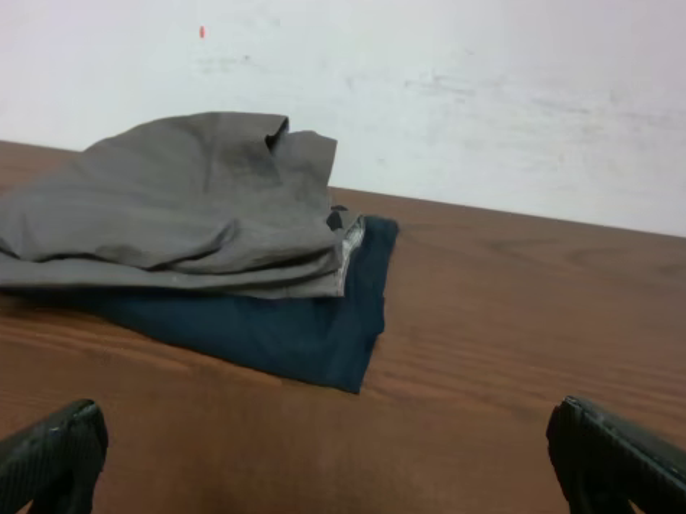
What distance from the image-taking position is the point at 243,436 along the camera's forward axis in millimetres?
277

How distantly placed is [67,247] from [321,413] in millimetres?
187

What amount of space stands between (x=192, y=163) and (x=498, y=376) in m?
0.319

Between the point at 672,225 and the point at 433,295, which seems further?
the point at 672,225

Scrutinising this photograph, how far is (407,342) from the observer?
37.1 centimetres

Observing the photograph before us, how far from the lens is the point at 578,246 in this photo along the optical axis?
563 millimetres

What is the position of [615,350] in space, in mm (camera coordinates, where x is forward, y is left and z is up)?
(399, -230, -79)

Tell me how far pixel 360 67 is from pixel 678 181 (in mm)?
423

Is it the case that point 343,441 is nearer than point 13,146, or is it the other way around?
point 343,441

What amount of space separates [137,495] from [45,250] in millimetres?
152

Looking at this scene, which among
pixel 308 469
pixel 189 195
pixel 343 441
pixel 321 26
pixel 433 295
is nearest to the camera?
pixel 308 469

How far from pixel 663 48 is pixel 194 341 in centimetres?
57.3

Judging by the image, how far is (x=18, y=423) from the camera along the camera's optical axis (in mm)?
262

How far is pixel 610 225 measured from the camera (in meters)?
0.629

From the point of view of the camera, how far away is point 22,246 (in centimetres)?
27.8

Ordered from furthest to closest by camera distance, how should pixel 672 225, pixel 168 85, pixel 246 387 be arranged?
pixel 672 225 > pixel 168 85 > pixel 246 387

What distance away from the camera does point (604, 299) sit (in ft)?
1.526

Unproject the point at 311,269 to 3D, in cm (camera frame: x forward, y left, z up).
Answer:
(29.6, 2.0, -0.8)

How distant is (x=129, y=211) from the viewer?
288mm

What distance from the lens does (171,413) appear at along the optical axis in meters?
0.284

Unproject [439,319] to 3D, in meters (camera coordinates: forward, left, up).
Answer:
(0.402, -0.082, -0.054)

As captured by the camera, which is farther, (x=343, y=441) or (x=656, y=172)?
(x=656, y=172)

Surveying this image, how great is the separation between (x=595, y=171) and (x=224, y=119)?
1.491 ft
